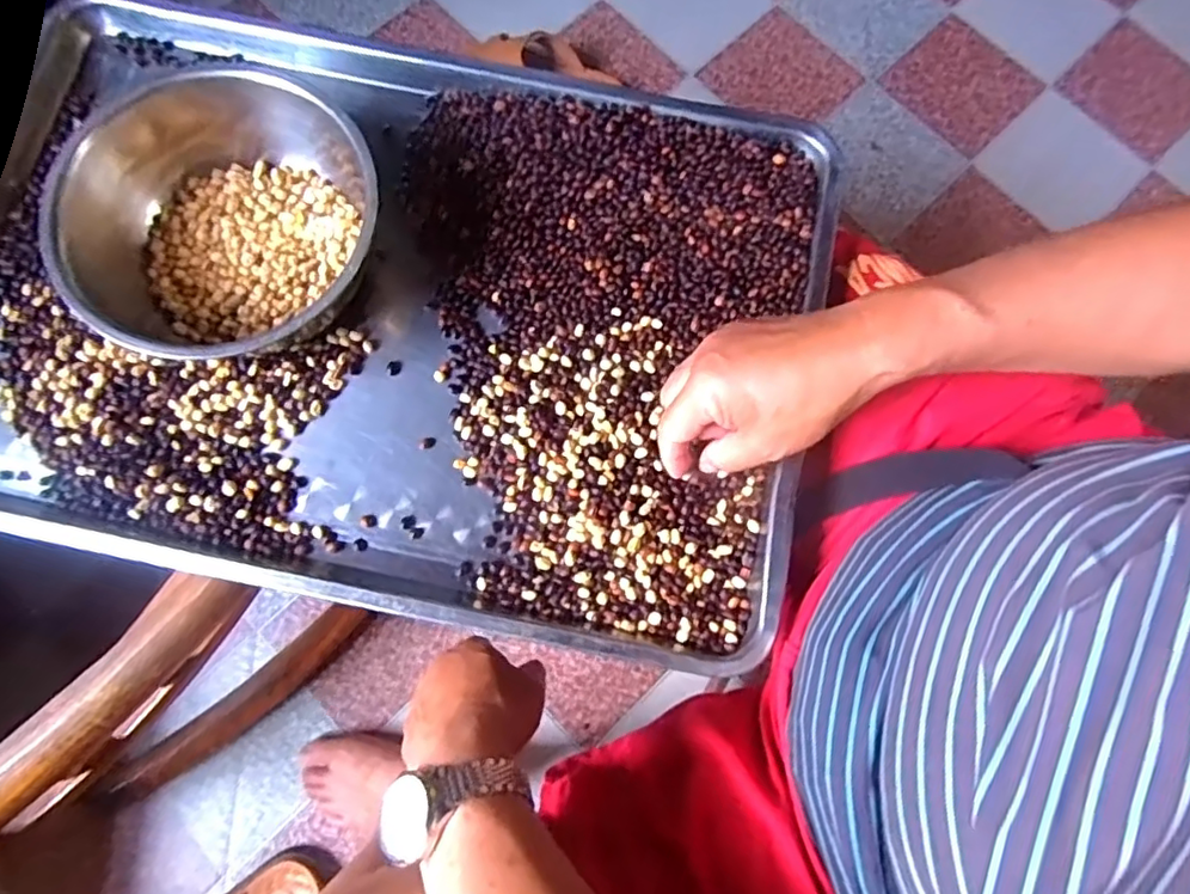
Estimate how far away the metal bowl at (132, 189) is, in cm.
42.9
